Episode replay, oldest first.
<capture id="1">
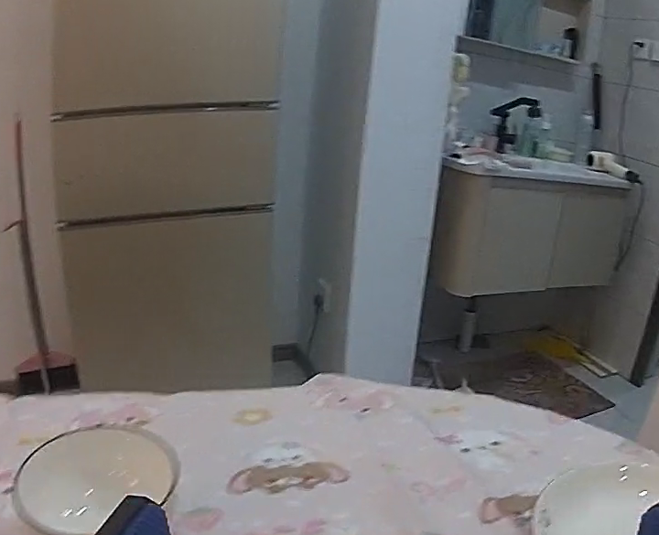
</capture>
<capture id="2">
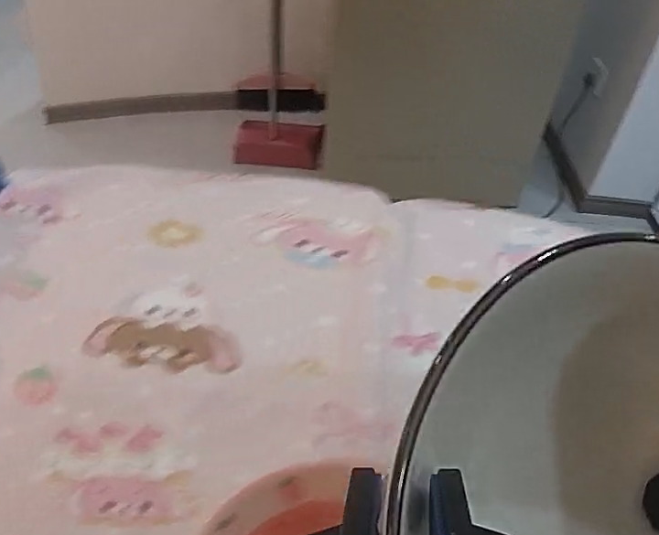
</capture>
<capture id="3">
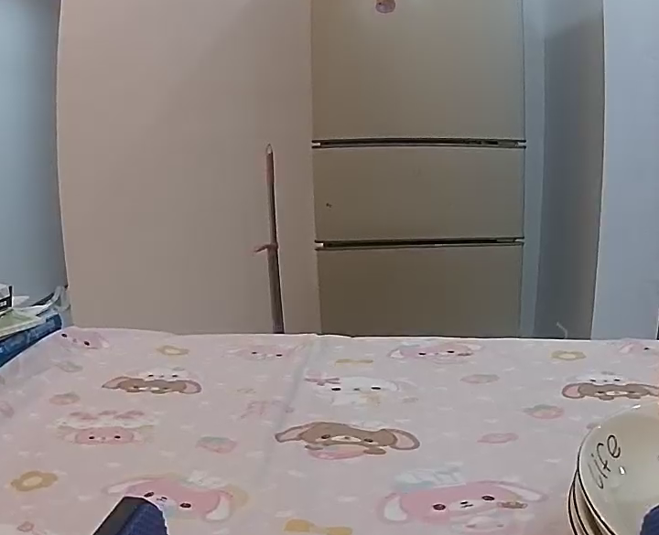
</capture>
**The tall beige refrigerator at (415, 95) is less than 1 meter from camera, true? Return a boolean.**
False

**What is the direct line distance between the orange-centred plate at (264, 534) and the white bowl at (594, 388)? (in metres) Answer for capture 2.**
The distance is about 0.15 meters.

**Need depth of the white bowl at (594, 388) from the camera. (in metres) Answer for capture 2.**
0.13 meters.

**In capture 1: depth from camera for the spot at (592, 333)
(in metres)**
It's about 2.22 meters away.

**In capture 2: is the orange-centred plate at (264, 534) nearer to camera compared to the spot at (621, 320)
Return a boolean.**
False

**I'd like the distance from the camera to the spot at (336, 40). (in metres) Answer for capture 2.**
Somewhere near 1.09 meters.

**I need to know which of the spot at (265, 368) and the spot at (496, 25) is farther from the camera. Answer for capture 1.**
The spot at (496, 25) is the farther one.

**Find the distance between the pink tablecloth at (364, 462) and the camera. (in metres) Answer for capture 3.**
The pink tablecloth at (364, 462) sits about 0.34 meters away.

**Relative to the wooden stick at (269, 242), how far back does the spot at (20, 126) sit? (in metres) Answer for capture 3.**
Estimated 1.62 meters.

